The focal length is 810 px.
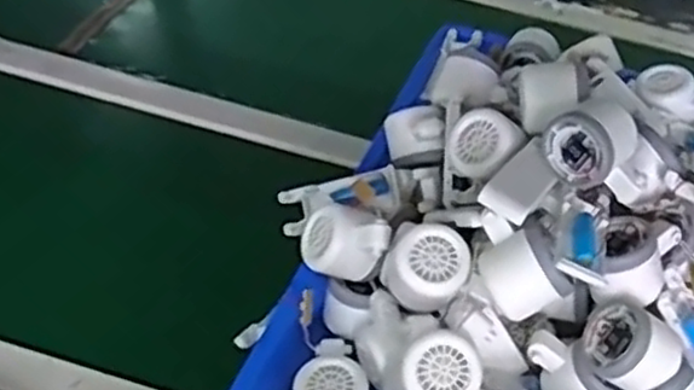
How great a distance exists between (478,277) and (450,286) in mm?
23

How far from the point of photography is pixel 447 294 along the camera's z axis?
23.24 inches

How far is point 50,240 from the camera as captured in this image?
3.542 ft

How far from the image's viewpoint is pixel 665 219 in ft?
2.01

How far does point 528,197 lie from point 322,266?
175 mm

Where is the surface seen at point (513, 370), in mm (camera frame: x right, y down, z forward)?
(133, 140, 629)

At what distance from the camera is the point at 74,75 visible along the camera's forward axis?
1.00 meters

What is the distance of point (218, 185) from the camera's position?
1106 millimetres

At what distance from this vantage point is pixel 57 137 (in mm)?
1016

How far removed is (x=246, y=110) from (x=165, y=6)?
35.1 centimetres

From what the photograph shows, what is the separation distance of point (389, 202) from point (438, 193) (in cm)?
4.5

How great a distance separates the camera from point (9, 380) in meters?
0.72

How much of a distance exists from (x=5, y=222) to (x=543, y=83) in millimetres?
694

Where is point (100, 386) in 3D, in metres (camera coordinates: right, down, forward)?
(-0.202, 0.163, 0.720)

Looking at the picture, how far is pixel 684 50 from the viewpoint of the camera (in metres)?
0.99

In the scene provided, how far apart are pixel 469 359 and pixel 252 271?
0.64m

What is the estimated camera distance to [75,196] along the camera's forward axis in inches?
41.96

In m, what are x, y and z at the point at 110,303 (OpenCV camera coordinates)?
(-0.303, 0.146, 1.134)
